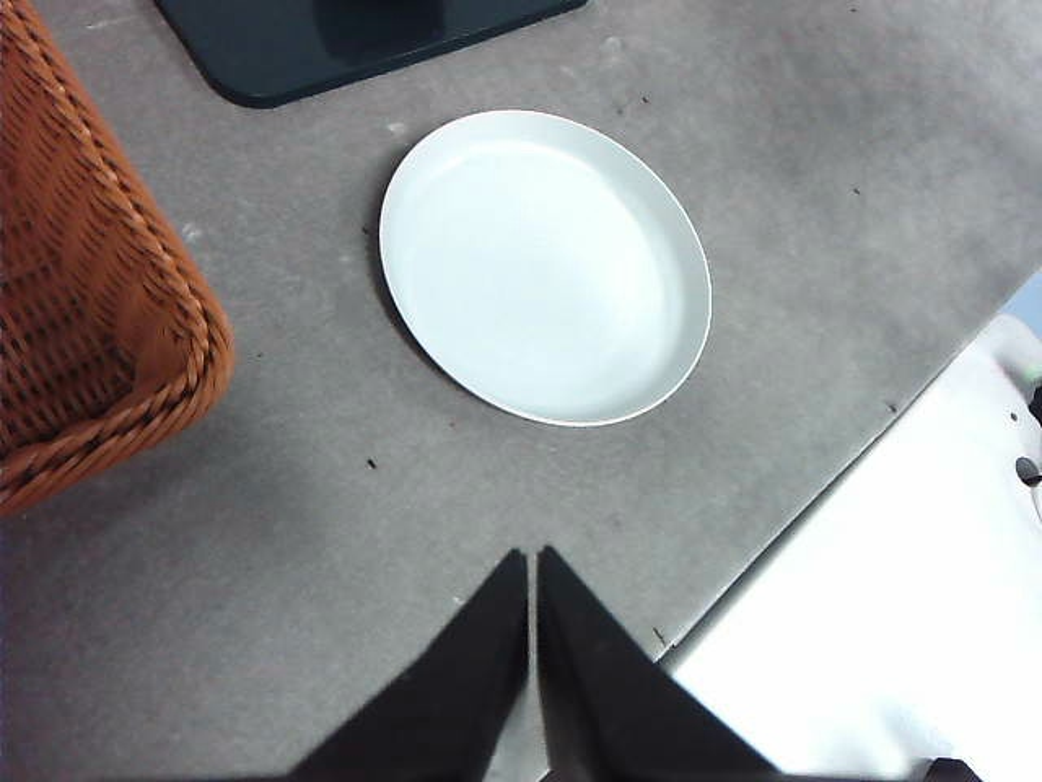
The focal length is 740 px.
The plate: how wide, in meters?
0.188 meters.
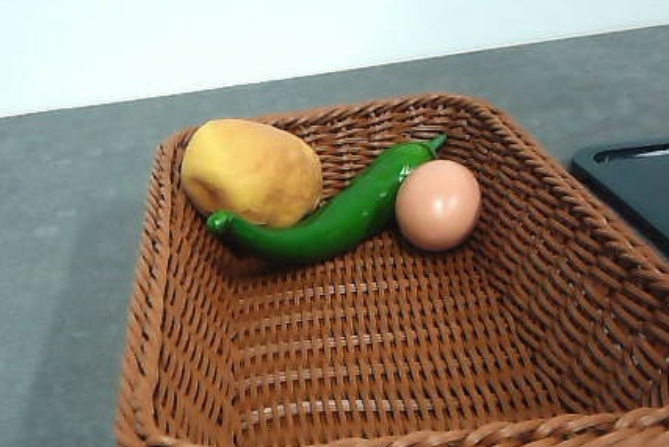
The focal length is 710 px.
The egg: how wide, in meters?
0.042 meters.
